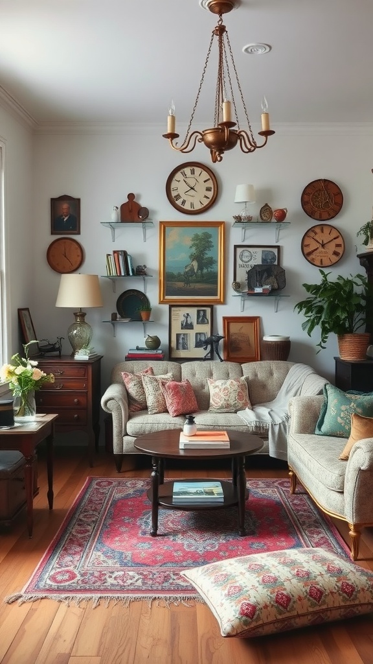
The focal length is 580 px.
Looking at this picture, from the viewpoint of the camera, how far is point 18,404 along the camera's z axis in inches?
190

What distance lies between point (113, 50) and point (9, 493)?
2.89m

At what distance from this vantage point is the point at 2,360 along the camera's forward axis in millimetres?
4824

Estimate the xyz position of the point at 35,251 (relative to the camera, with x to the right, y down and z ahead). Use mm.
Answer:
(-1460, -772, 5637)

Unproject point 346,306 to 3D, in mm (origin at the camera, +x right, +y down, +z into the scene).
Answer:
(1379, -221, 5043)

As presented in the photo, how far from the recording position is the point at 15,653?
2.32 meters

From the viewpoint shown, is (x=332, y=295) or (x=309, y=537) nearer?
(x=309, y=537)

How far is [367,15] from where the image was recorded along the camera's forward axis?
336 cm

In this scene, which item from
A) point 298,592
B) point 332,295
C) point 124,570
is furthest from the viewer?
point 332,295

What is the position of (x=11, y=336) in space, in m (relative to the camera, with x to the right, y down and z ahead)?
(-1.49, 0.04, 4.99)

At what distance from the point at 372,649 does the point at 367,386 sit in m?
2.91

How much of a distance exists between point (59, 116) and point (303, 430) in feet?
11.6

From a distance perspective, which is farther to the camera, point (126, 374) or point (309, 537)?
point (126, 374)

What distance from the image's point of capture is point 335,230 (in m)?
5.59

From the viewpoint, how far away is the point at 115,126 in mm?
5539

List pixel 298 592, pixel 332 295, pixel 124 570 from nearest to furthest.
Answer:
1. pixel 298 592
2. pixel 124 570
3. pixel 332 295

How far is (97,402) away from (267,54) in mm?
3230

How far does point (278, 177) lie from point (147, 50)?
2.13m

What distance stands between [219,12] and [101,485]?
331cm

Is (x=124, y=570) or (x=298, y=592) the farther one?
(x=124, y=570)

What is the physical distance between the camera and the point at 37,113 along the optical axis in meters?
5.21

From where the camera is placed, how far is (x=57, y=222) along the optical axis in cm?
563

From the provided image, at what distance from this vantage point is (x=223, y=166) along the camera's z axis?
5.59m
